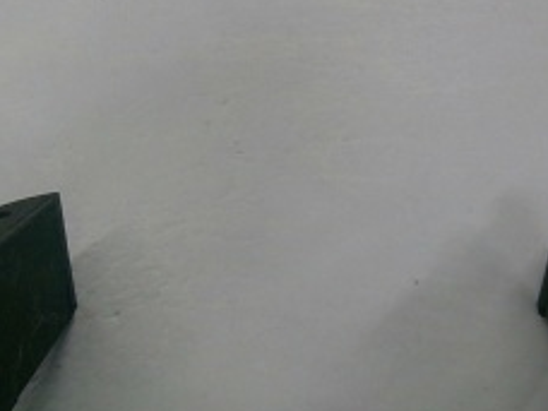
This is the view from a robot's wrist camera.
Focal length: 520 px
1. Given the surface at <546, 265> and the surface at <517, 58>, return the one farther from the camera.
surface at <517, 58>
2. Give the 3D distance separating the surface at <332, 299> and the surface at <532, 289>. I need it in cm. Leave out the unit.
3.9
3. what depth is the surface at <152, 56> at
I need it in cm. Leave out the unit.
12.6
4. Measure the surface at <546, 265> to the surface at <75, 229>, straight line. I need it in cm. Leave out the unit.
9.2
